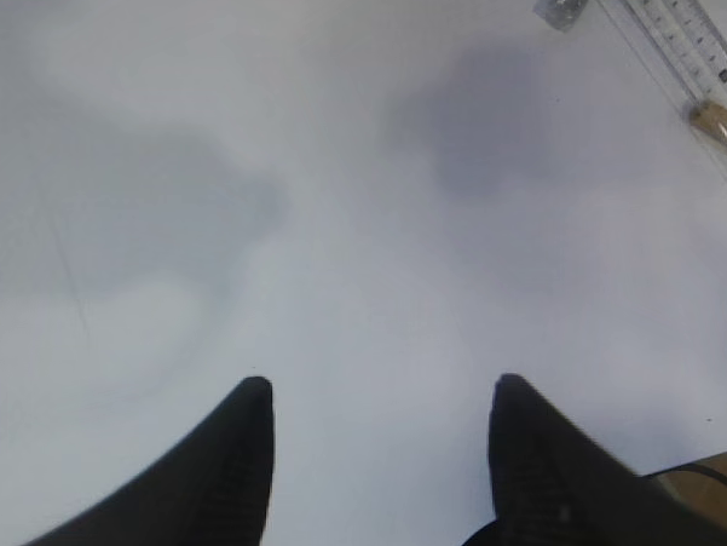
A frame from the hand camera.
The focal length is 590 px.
Query: Find the depth of pixel (535,418). Answer in centimeters. Just the number.
Result: 9.8
Query: What is the Euclidean distance between pixel (364,148) and the ruler seen at (686,39) in centimeters? Just the number.
Result: 16.3
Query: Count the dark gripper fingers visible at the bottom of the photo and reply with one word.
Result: Two
Query: Could you estimate how far the ruler seen at (686,39) is from the camera in centimeters? Just the number.
Result: 28.1
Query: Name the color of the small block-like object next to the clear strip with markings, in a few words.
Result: Brown or tan
Query: Give me the depth of pixel (32,164). Answer in centimeters. Just the number.
Result: 24.3
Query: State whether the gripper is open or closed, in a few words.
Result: Open
